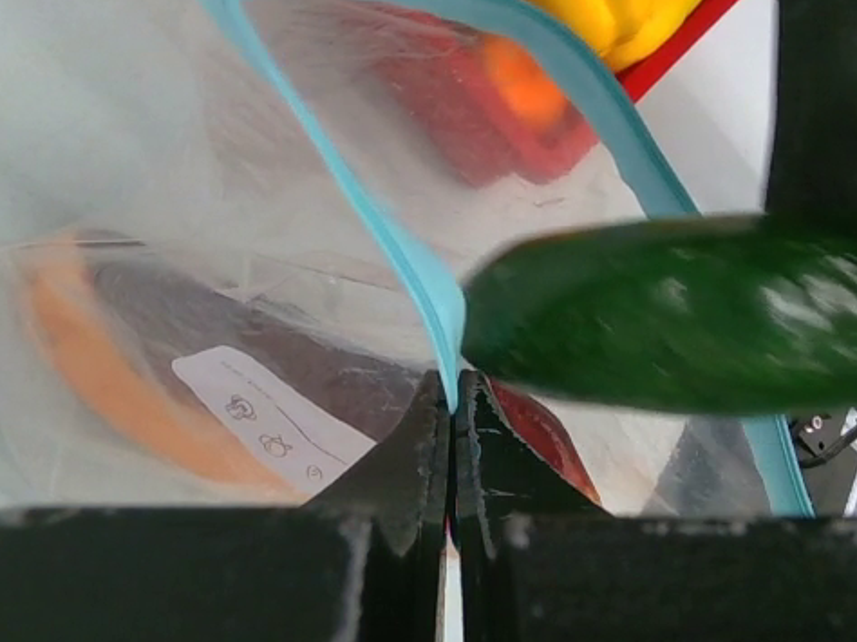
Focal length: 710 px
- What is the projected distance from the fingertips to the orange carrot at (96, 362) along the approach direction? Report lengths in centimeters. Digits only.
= 8.9
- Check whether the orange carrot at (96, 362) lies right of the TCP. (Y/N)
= N
